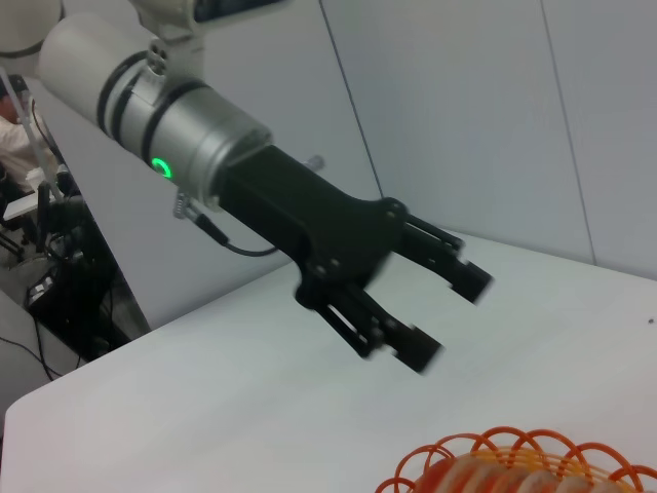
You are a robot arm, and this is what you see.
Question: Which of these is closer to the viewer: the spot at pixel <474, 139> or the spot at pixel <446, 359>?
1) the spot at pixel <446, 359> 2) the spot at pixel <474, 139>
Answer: 1

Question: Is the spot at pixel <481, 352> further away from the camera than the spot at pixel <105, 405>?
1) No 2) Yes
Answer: 1

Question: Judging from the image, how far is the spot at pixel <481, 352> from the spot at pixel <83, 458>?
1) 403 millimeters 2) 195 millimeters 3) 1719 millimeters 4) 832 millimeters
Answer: 1

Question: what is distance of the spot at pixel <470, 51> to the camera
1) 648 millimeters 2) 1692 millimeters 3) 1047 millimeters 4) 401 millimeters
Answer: 1

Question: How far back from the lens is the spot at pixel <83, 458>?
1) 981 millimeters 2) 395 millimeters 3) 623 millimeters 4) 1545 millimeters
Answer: 3

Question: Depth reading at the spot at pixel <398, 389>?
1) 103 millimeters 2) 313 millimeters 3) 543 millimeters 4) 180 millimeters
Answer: 3

